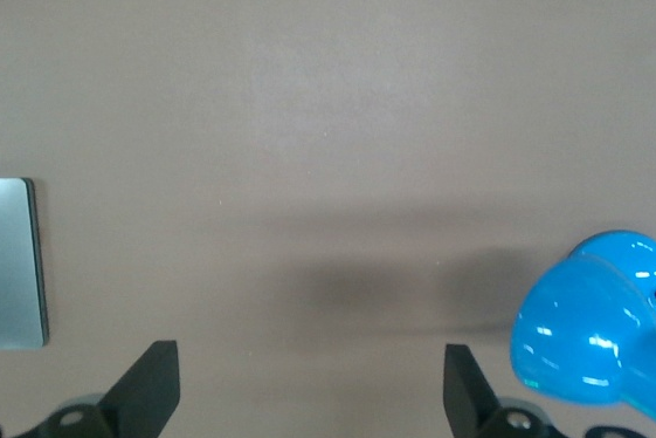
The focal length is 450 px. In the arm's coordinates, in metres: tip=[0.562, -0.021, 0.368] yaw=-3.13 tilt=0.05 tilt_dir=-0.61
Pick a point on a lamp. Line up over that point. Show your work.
Lamp: at (607, 335)
Going straight down, the gripper lands at: (347, 212)
Error right in the picture ~ 0.177 m
Error up in the picture ~ -0.050 m
Picture right, in the arm's axes = (cos(yaw), sin(yaw)) = (cos(-3.13), sin(-3.13)) = (-1.000, -0.012)
Picture up, in the arm's axes = (-sin(yaw), cos(yaw)) = (0.012, -1.000)
Move = error right * picture right + error up * picture up = 0.177 * (-1.000, -0.012) + (-0.050) * (0.012, -1.000) = (-0.178, 0.048) m
Target = tip + move = (0.562, -0.021) + (-0.178, 0.048) = (0.384, 0.027) m
Distance to move = sqrt((-0.178)**2 + 0.048**2) = 0.184 m
Lined up already (within 0.02 m)? 0.184 >= 0.02, so no
